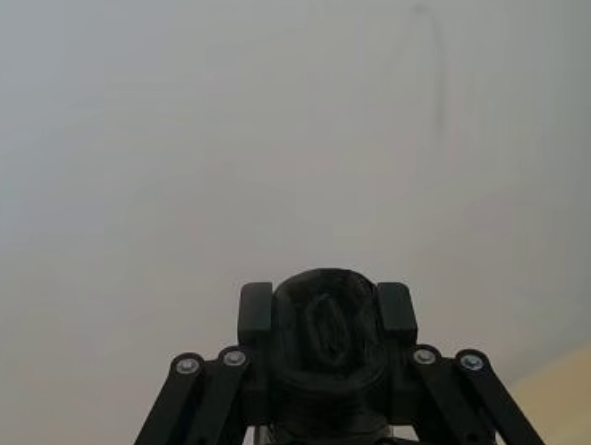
how far behind the surface at (x=34, y=225), depth-wise, is the surface at (x=542, y=208) (metres)? Just the number. -> 0.290
Which is nearest the camera out of the surface at (x=160, y=220) and the surface at (x=386, y=308)? -> surface at (x=386, y=308)
how far away is the surface at (x=559, y=318) from the camera in this shot
Give it in metres. Just the number. -> 0.721
Tell me the distance from the viewpoint to the surface at (x=440, y=37). Give it in metres. Just the number. -> 0.542
What is the distance between the camera and the surface at (x=571, y=297) (metres)? Just the number. -> 0.726
